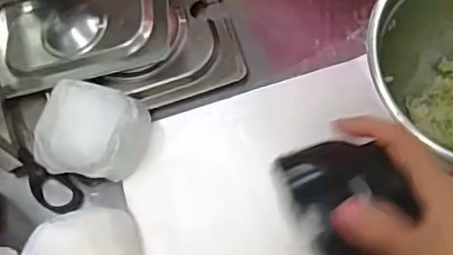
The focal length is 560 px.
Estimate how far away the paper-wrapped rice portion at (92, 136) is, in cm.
46.6
